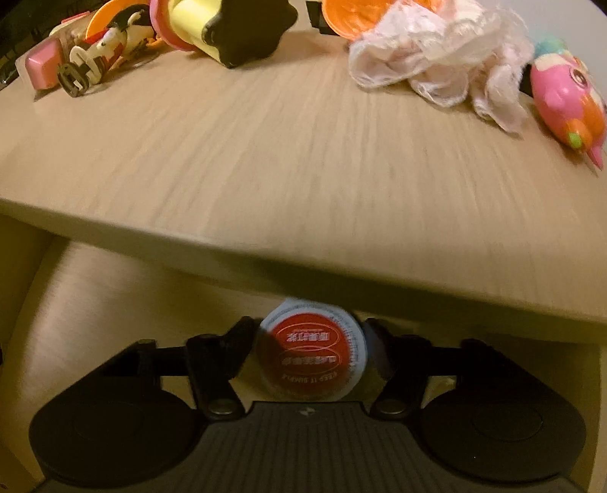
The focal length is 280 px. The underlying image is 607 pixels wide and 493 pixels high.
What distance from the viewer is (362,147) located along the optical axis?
66 millimetres

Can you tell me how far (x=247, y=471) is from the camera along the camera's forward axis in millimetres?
36

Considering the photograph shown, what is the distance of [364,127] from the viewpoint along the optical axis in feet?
0.230

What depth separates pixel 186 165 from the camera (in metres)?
0.062

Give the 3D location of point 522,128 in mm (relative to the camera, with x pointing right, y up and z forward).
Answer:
(87, 48, 81)

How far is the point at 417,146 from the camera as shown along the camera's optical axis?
0.221 feet

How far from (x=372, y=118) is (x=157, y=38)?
0.125 metres

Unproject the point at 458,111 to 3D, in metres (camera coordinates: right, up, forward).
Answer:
(0.053, 0.047, 0.080)

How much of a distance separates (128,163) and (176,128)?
1.7 cm

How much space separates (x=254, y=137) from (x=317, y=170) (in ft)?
0.065

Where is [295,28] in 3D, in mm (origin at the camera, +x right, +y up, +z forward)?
(-5, 122, 125)

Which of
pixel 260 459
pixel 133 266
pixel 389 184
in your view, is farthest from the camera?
pixel 133 266

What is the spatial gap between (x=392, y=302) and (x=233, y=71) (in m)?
0.095

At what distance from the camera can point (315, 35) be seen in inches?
4.56

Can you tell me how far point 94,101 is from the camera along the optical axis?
8.7 centimetres

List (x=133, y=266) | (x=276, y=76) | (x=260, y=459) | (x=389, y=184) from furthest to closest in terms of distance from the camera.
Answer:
(x=133, y=266) → (x=276, y=76) → (x=389, y=184) → (x=260, y=459)

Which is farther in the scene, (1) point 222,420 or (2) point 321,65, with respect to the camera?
(2) point 321,65

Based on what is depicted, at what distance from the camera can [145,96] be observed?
8.3 cm

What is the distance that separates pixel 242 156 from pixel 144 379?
62 millimetres

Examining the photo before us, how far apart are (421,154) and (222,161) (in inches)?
1.93

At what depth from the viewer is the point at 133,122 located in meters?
0.074

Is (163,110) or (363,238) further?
(163,110)

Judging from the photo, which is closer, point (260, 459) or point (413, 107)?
point (260, 459)
